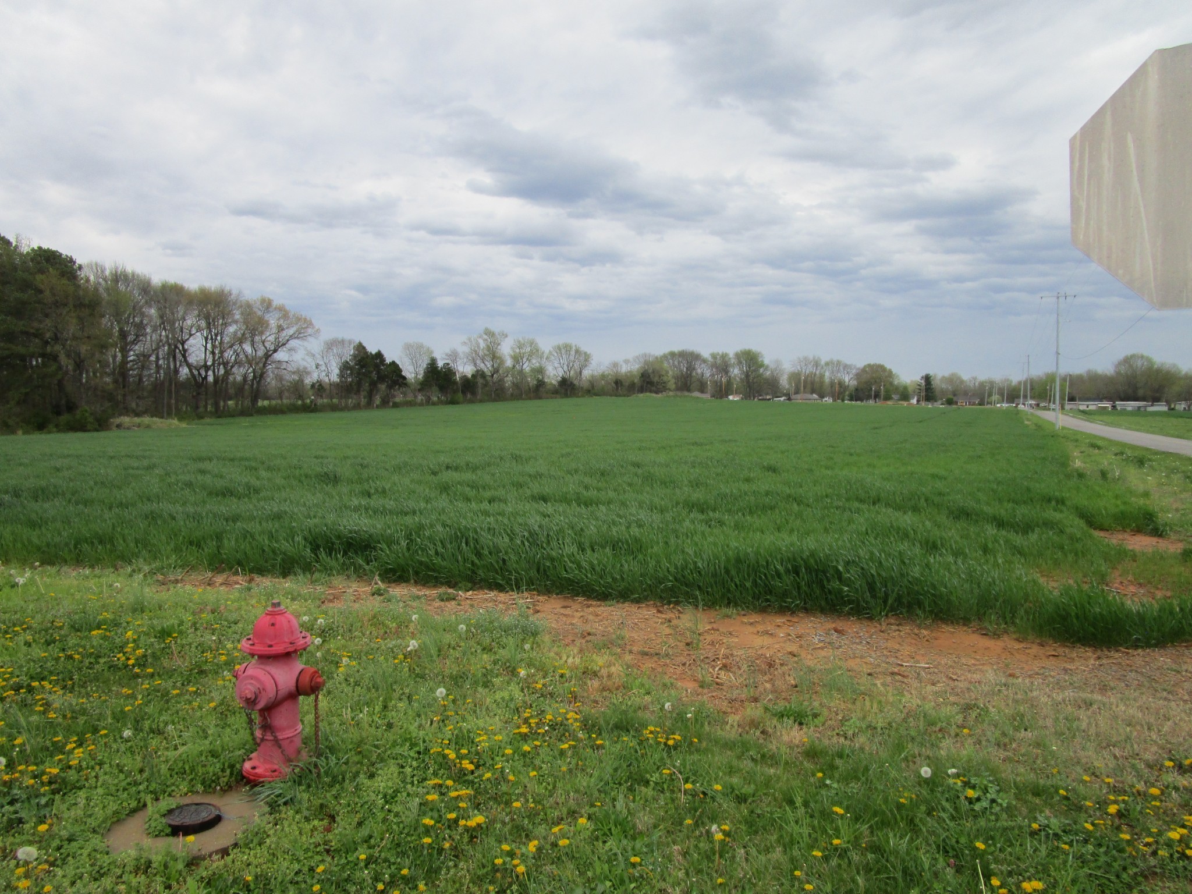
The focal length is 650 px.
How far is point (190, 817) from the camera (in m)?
2.767
